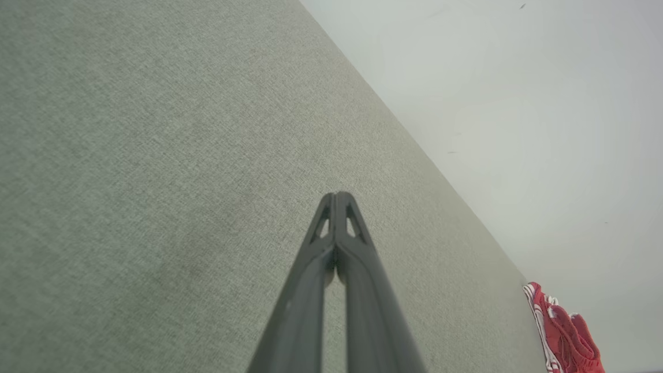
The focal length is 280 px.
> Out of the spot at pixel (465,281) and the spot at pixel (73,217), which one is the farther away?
The spot at pixel (465,281).
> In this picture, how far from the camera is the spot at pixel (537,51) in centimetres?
51.1 centimetres.
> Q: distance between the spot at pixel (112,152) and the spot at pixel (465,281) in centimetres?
37.5 centimetres.
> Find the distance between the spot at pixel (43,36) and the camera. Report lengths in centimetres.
13.7 centimetres.
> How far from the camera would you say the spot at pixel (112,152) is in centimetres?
14.2 centimetres.
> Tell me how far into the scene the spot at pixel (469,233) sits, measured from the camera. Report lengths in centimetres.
44.2 centimetres.
